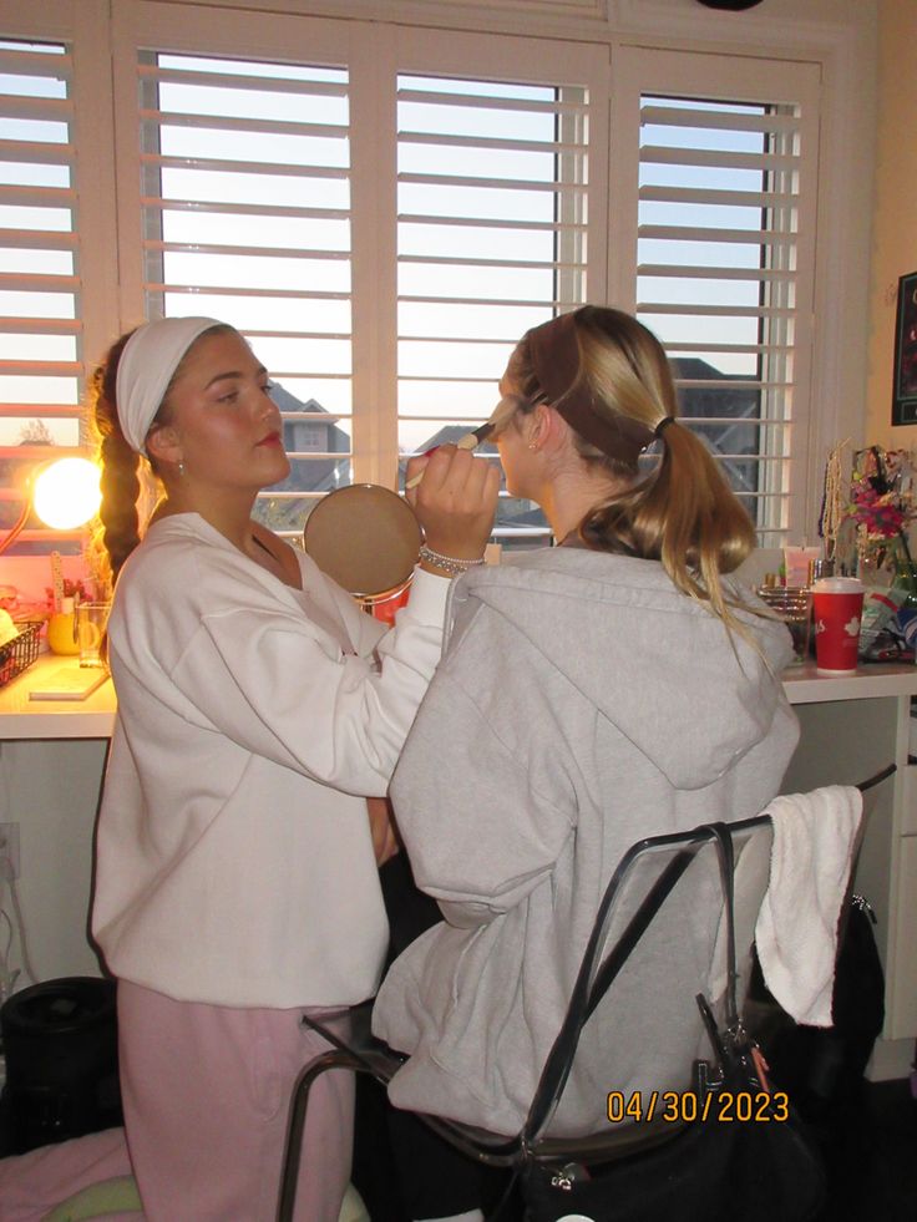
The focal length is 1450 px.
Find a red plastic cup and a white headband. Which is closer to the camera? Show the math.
Red plastic cup: at (837, 623), depth ≈ 232.1 cm
White headband: at (152, 371), depth ≈ 172.9 cm
Depths: 172.9 < 232.1
Answer: white headband
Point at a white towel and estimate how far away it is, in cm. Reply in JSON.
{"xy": [807, 897], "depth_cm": 140.7}
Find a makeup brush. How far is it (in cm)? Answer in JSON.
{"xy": [479, 432], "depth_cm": 165.4}
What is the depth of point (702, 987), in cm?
139.1
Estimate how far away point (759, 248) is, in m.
2.864
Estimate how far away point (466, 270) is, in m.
2.660
